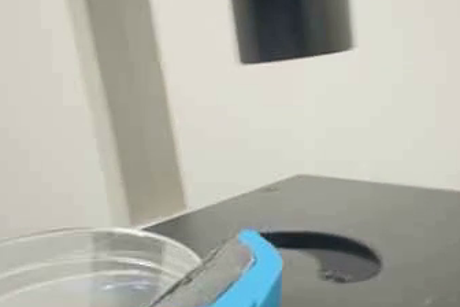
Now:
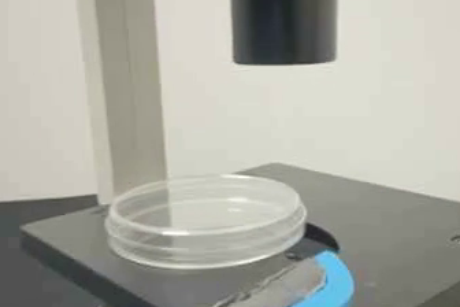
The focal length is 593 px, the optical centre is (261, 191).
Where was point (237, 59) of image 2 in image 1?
[243, 58]
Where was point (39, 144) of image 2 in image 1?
[64, 181]
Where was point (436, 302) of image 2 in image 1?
out of view
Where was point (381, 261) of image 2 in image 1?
[432, 272]
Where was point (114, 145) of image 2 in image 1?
[124, 172]
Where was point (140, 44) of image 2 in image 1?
[142, 61]
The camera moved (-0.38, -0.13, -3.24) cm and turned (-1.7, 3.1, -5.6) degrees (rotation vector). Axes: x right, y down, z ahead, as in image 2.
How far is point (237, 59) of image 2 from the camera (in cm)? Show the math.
Same point in image 1: (243, 58)
Lens distortion: small
Without the rotation = (243, 58) rotated by (1.7, -3.1, 5.6) degrees = (225, 36)
Shift in y = 36 - 59 = -23 px
Pixels from centre = 36 - 191 = -155 px
Depth = (focal length * move down - pixels from centre * move ahead) / shift = (593 * (-0.13) - (-155) * (-3.24)) / (-23) = (-77.09 - 502.2) / (-23) = -579.29 / (-23) = 25.2 cm
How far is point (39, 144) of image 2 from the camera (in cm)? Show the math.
Same point in image 1: (64, 181)
Lens distortion: small
Without the rotation = (64, 181) rotated by (1.7, -3.1, 5.6) degrees = (30, 142)
Shift in x = 30 - 39 = -9 px, too small to triangulate
Depth ≈ 101.9 cm
